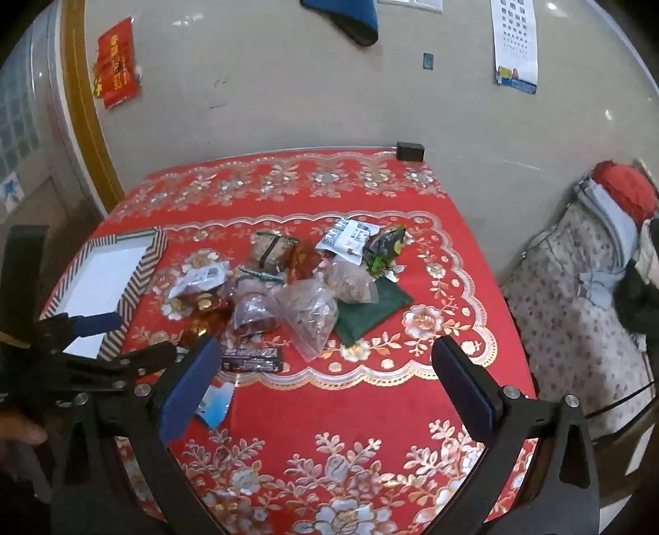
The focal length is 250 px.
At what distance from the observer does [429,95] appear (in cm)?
51.6

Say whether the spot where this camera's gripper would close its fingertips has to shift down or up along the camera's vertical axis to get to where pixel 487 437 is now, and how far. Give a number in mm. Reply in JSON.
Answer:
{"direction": "down", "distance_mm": 18}

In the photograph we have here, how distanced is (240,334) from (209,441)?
0.117 meters

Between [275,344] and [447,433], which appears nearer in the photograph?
[447,433]

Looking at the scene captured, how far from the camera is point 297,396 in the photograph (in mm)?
215

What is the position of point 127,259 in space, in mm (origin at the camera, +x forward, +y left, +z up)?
(353, 356, 18)

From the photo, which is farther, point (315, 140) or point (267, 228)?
point (315, 140)

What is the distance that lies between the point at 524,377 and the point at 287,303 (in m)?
0.279

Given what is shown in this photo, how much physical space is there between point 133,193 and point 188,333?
0.599 metres

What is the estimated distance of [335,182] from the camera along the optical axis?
48.4 cm

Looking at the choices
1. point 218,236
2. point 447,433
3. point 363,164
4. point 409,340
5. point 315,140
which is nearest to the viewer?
point 447,433

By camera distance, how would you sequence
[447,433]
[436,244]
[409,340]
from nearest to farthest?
[447,433], [409,340], [436,244]

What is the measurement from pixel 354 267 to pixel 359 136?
498 millimetres

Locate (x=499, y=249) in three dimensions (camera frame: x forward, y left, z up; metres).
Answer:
(0.896, -0.733, 0.083)

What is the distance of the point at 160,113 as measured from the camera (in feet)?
1.698

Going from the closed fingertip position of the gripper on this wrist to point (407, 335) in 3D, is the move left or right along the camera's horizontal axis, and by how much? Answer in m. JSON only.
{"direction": "right", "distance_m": 0.085}

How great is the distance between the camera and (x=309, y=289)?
0.255m

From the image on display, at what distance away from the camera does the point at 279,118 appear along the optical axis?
0.576 meters

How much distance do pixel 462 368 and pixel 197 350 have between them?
4.14 inches

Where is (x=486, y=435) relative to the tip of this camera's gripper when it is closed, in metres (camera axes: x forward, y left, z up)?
(-0.073, -0.051, -0.017)

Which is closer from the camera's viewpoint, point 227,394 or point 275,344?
point 227,394

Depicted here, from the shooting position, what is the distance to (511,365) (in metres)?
0.211

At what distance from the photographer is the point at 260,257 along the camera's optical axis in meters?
0.312

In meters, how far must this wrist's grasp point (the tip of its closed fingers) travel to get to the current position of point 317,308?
0.113

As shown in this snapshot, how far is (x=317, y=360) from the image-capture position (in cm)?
24.1

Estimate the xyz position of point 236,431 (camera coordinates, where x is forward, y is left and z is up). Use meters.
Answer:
(0.189, 0.084, -0.150)

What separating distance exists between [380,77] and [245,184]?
431 mm
